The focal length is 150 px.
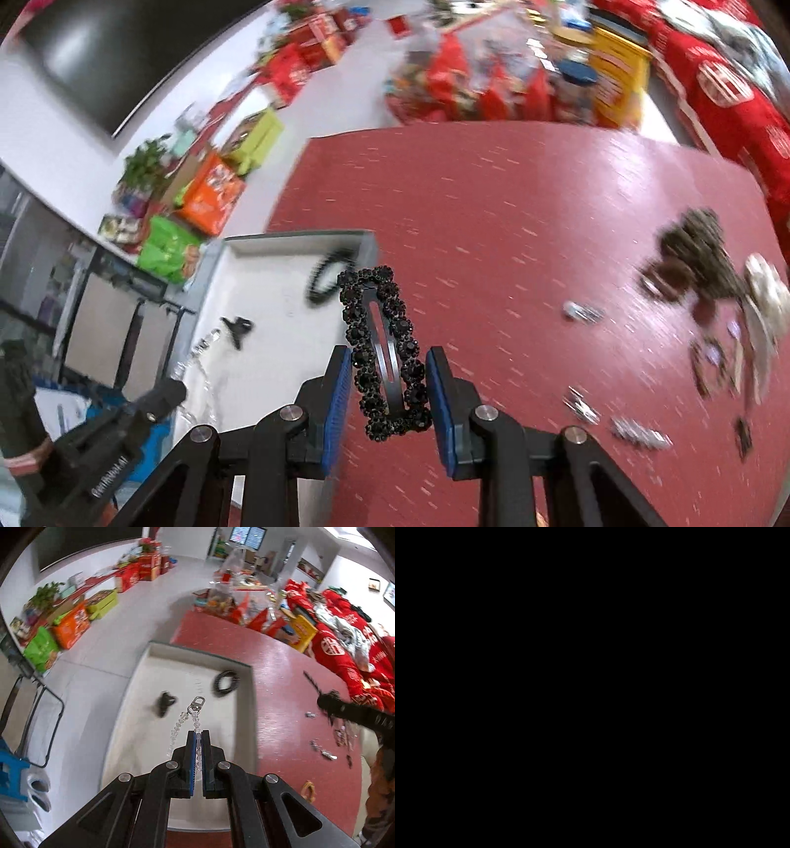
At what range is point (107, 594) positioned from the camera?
1070mm

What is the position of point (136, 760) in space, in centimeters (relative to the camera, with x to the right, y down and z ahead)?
(-9.0, 9.3, 19.3)

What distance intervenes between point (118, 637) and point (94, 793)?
1108 mm

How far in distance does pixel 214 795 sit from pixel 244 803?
0.062 ft

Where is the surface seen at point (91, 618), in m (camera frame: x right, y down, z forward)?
(-0.982, -0.702, 1.001)

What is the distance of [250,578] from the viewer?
83.5cm

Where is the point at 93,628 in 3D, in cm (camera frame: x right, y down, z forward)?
(-96.7, -62.2, 104.3)

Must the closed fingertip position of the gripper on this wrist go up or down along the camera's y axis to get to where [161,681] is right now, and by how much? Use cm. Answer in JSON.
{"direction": "up", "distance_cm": 6.0}

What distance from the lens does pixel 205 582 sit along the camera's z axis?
1949mm

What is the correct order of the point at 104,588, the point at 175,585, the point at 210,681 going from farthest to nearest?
the point at 175,585 → the point at 104,588 → the point at 210,681

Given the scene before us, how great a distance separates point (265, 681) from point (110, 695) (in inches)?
32.51

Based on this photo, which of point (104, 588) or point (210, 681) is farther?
point (104, 588)

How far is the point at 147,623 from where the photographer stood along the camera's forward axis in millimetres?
1172

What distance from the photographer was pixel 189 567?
7.932 ft

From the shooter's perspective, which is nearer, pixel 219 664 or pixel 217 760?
pixel 217 760

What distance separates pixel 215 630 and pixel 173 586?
1.918 metres

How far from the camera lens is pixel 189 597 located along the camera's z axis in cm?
156.0

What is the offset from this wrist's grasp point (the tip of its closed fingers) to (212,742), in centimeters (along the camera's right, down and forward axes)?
(2.1, 3.7, 10.1)

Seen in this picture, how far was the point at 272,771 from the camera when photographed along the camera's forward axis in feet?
0.744

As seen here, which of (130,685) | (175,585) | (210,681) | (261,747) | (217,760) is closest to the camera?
(217,760)

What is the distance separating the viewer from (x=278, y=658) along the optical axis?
0.385 m

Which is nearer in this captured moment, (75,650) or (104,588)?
(75,650)

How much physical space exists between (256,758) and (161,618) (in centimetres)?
138.9

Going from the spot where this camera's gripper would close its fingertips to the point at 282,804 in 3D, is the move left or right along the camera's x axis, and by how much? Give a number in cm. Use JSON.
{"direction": "right", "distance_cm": 3.4}

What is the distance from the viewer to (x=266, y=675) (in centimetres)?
33.8

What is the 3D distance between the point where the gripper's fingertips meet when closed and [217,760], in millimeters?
50

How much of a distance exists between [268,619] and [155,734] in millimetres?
822
